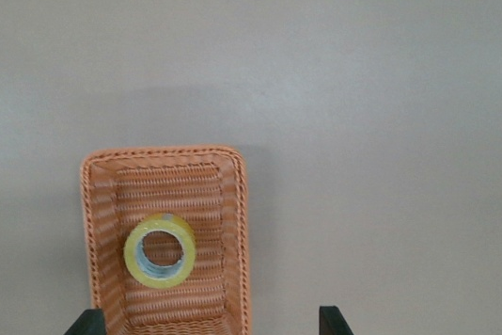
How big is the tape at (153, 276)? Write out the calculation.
Physical size ≈ 11.6 cm
Opposite edges: (159, 214), (159, 287)
Apparent size = 287 − 214 = 73 px
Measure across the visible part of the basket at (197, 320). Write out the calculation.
Physical size ≈ 24.4 cm
Opposite edges: (88, 257), (247, 251)
Apparent size = √((247 − 88)² + (257 − 251)²) = 159 px
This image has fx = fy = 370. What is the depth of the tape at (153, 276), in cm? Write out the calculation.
Depth = focal length × physical size ÷ apparent size = 370 × 11.6 ÷ 73 = 58.8 cm
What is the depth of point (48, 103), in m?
0.573
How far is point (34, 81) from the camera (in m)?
0.567
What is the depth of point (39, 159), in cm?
58.5
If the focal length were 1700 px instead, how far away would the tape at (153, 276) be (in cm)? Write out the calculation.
Depth = focal length × physical size ÷ apparent size = 1700 × 11.6 ÷ 73 = 270.1 cm
